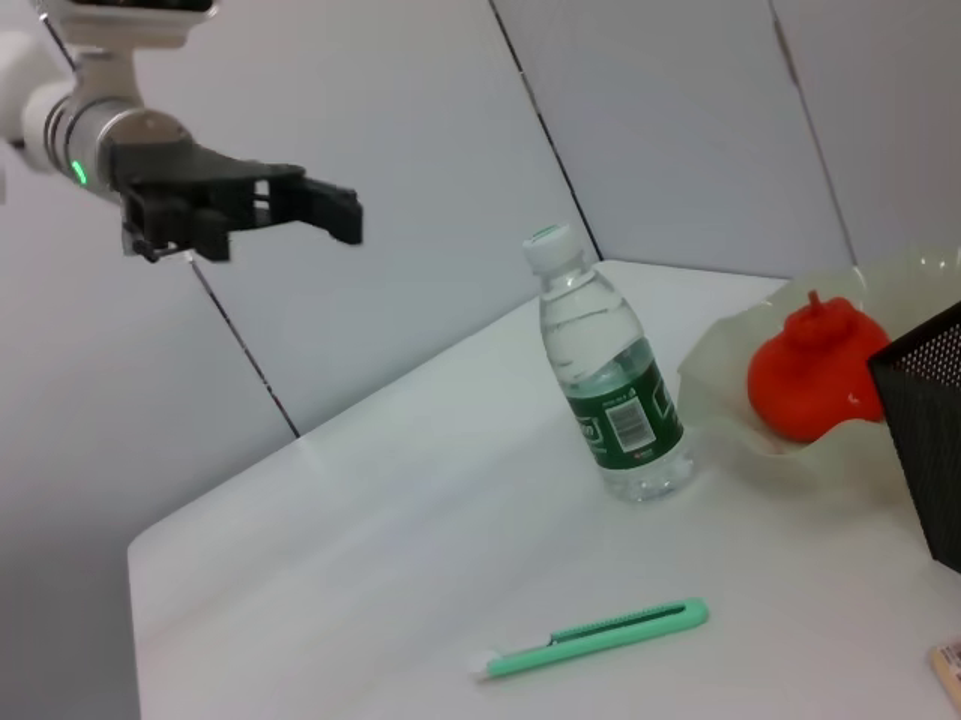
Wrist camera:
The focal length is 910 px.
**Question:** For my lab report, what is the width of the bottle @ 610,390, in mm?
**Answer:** 59mm or so.

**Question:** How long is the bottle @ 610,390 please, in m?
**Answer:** Looks like 0.180m.

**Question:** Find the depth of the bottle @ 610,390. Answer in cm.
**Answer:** It's 53.4cm away.

